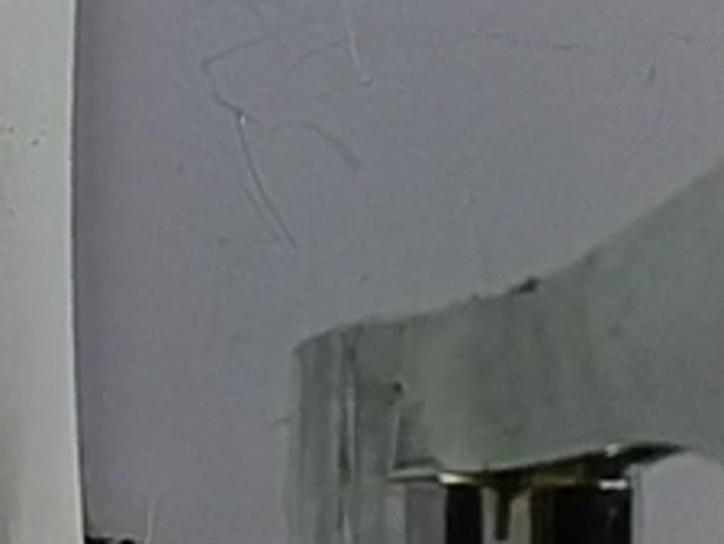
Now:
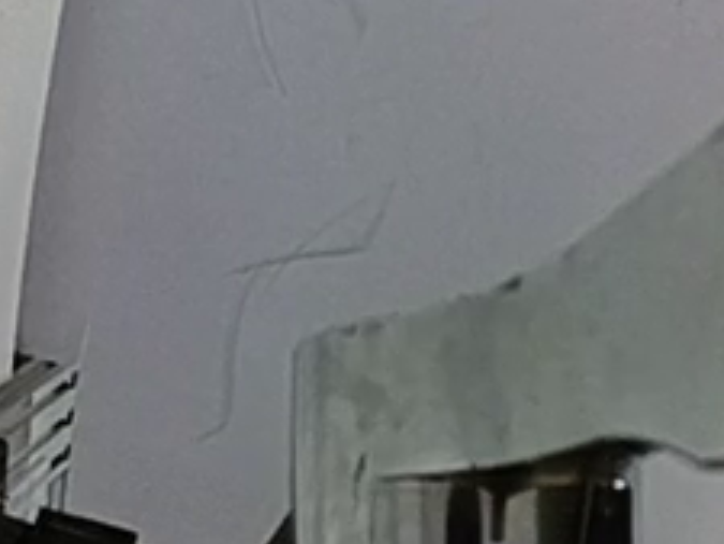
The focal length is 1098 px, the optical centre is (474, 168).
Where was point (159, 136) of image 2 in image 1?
[185, 307]
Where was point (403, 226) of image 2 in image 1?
hidden
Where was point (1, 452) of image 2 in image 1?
out of view
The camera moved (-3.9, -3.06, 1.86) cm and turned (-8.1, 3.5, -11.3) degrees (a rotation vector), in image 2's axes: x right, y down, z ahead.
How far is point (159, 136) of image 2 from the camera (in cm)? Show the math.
Same point in image 1: (185, 307)
Lens distortion: too large to triangulate
Depth ≈ 69.8 cm
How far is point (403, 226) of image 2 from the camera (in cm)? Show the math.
Same point in image 1: hidden, so can't triangulate
Depth ≈ 69.9 cm
